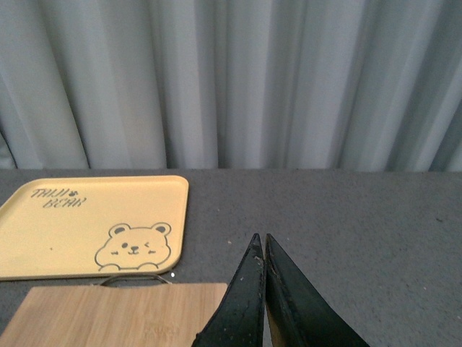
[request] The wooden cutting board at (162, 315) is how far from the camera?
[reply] ~31.8 cm
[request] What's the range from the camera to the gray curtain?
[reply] ~56.3 cm
